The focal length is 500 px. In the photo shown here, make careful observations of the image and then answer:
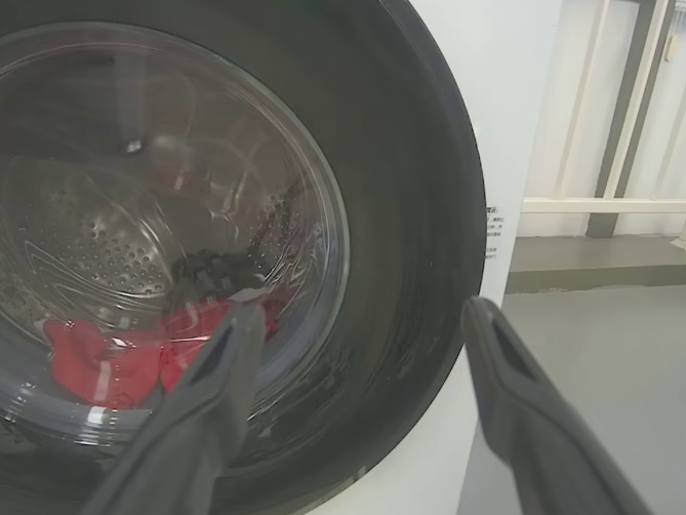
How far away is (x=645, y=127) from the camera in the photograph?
4.703 feet

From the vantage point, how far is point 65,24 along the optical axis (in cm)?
29.6

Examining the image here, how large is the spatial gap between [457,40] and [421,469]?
361mm

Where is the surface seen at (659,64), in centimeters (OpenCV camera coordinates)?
(89.2, -54.6, 136.0)

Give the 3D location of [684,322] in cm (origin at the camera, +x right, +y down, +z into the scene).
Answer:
(91.3, 17.4, 128.3)

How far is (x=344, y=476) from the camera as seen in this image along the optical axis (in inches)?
15.88

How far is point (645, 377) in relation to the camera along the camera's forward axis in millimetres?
1060

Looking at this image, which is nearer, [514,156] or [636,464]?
[514,156]

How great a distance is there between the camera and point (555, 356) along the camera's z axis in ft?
3.631

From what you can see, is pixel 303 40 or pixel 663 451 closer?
pixel 303 40

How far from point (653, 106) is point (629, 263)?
0.465m

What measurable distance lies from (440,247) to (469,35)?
14.8cm

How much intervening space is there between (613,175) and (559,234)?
236 millimetres

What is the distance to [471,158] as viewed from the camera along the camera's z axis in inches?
13.10

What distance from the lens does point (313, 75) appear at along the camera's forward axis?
32.0 cm

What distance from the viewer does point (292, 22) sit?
0.976 feet

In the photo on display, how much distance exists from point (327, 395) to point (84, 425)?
194 mm

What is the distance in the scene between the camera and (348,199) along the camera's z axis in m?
0.370

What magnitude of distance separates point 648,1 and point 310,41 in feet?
4.673

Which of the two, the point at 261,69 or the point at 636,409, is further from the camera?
the point at 636,409

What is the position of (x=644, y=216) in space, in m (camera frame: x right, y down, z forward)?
(0.979, -0.132, 1.576)
